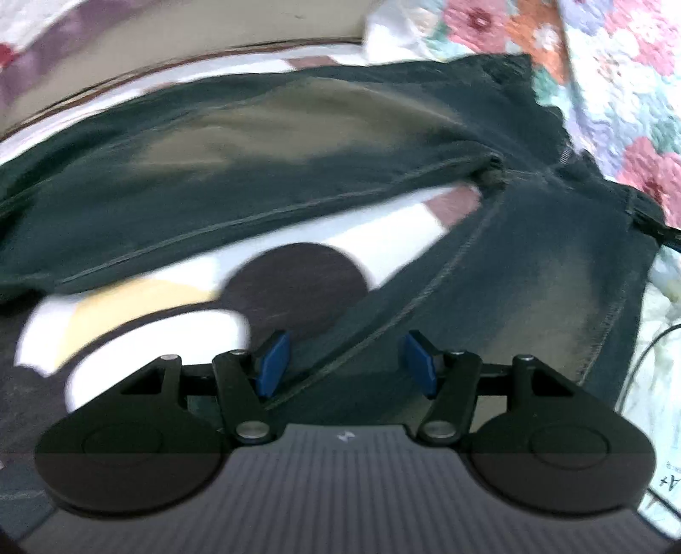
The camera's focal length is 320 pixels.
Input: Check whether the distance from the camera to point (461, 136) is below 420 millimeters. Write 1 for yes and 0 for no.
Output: 1
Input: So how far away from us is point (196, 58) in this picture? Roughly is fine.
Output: roughly 311 millimeters
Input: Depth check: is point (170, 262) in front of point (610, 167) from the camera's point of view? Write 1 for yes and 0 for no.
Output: 1
